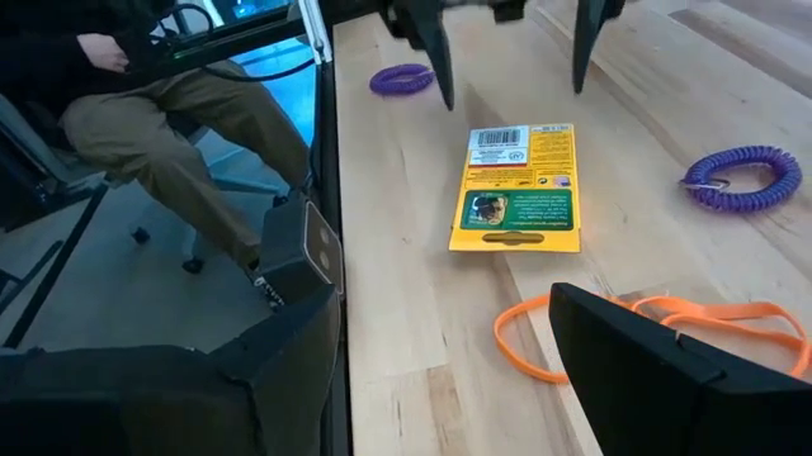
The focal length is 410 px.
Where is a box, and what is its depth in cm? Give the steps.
Pixel: (517, 214)
Endpoints: (461, 188), (577, 188)
Apparent size = 577 - 461 = 116 px
Physical size: about 7.0 cm
Distance from the camera = focal length * physical size / apparent size = 410 * 7.0 / 116 = 24.7 cm
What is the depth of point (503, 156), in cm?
27.5
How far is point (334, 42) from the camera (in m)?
0.50
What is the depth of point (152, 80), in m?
0.56
